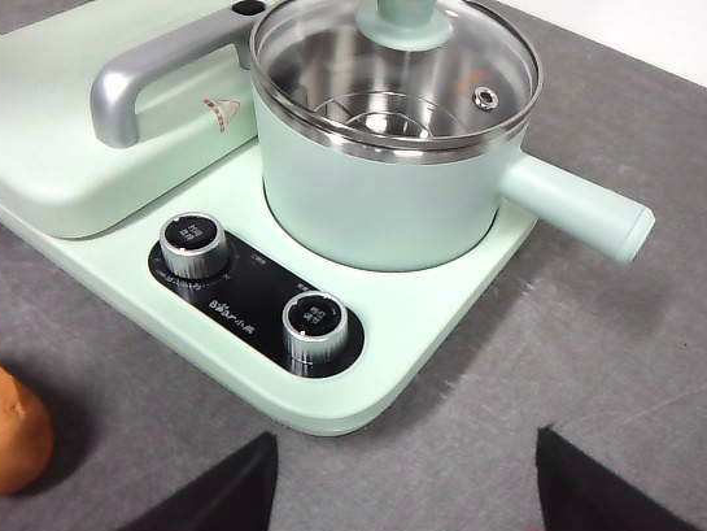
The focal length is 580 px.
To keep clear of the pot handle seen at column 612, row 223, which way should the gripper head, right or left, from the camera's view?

Left

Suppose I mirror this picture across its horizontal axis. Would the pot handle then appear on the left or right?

Right

